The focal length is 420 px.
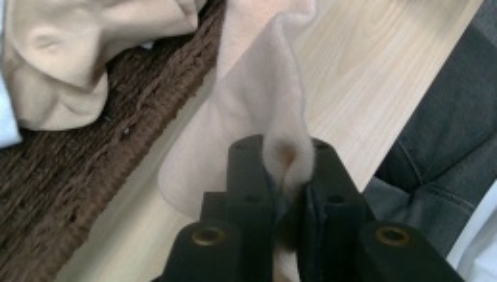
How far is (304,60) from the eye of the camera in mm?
315

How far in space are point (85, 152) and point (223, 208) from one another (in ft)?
0.669

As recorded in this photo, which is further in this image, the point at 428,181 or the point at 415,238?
the point at 428,181

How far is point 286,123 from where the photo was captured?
0.096m

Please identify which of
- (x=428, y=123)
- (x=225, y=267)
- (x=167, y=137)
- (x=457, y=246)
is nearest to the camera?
(x=225, y=267)

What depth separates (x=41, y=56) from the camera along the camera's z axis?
9.28 inches

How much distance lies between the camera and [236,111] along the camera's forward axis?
0.453 feet

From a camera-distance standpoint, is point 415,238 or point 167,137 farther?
point 167,137

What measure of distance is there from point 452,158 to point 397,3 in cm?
21.2

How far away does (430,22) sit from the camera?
34.9 cm

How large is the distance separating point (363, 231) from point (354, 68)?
27.1cm

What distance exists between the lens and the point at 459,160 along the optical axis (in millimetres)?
466

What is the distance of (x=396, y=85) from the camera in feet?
1.114

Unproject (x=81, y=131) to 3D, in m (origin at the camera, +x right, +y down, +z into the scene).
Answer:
(-0.107, -0.006, 0.264)

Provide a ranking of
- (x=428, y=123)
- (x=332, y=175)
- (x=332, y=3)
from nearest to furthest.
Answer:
1. (x=332, y=175)
2. (x=332, y=3)
3. (x=428, y=123)

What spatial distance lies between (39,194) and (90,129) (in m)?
0.052

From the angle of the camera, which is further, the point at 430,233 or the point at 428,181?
the point at 428,181

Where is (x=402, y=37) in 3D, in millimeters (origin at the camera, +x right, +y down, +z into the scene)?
(124, -84, 341)

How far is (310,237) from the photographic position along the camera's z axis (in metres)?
0.083

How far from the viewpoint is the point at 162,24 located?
0.240m

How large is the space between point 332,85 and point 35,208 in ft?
0.740

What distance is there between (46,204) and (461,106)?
420 mm

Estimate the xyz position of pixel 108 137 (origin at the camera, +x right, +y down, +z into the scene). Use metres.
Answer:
(-0.091, -0.002, 0.269)
